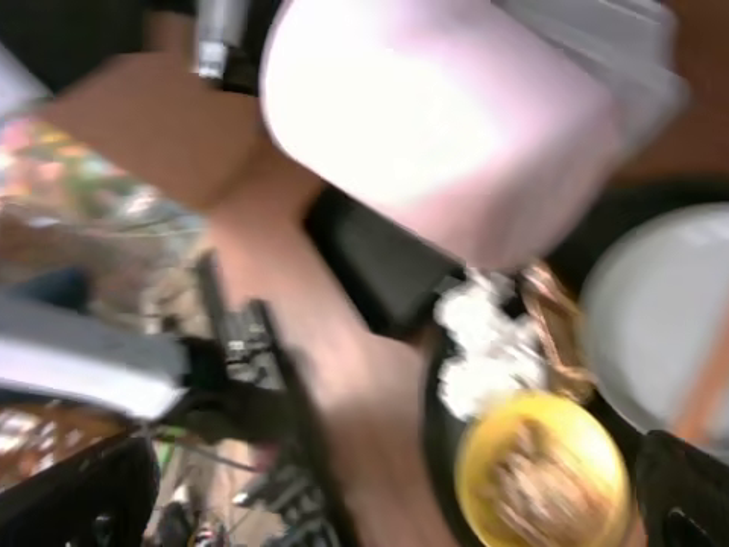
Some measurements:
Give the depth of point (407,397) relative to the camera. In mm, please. Looks like 502 mm.
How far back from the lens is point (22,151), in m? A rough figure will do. It's about 2.40 m away.
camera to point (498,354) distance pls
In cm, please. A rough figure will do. It's about 42 cm away.
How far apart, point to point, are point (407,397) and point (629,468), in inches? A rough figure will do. Roughly 8 in.
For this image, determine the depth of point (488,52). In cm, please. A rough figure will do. That's 12 cm.
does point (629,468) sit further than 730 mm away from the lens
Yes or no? No.
